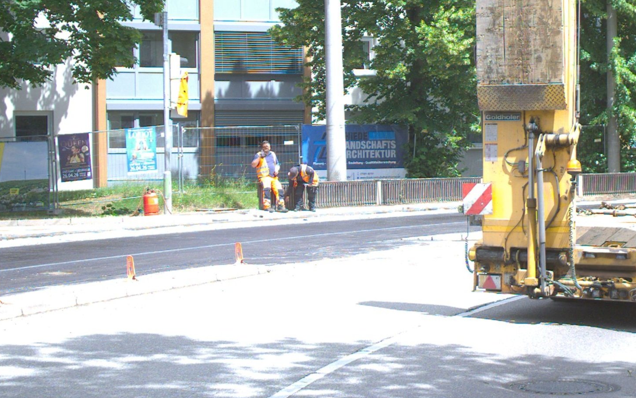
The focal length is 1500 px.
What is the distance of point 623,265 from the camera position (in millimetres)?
12828

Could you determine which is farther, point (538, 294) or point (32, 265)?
point (32, 265)

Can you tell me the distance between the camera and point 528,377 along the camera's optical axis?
1054 cm

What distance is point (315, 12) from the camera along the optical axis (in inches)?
1609

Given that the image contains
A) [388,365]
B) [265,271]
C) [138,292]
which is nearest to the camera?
[388,365]

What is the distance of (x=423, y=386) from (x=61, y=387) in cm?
237

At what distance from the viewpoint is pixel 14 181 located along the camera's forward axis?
38.0 meters

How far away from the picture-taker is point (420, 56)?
43.5 m

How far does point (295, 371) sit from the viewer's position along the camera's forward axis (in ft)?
34.8

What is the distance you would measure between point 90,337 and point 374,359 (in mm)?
2556

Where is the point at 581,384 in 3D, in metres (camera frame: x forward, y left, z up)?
(10.30, -1.81, -1.27)

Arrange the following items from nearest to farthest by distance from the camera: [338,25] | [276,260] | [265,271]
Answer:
[265,271] < [276,260] < [338,25]

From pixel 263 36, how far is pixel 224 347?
38.9 metres

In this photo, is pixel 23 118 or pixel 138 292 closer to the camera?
pixel 138 292

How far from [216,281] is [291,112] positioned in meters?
33.7

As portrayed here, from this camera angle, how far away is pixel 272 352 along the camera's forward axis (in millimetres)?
11682

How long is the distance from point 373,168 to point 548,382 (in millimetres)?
32087

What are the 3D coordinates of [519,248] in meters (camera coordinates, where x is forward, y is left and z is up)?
(13.12, -1.76, -0.43)

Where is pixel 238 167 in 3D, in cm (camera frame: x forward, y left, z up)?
(5007, 264, 105)

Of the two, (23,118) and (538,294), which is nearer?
(538,294)

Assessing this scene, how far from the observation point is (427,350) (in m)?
11.9

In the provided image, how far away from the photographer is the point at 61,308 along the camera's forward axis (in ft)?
46.3

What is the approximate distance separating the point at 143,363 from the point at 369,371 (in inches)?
66.2
